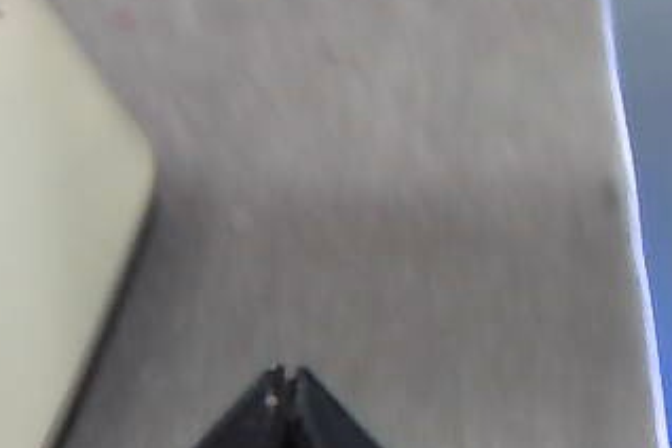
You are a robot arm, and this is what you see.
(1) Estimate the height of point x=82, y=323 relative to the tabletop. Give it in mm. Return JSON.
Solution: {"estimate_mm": 34}
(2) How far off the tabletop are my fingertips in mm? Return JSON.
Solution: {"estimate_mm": 211}
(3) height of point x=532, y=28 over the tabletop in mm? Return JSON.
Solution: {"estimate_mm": 0}
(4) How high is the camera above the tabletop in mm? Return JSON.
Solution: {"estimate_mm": 328}
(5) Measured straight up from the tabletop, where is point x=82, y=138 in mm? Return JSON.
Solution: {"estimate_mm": 78}
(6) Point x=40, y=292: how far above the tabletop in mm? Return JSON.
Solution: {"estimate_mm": 65}
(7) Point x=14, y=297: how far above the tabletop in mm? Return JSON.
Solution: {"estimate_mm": 77}
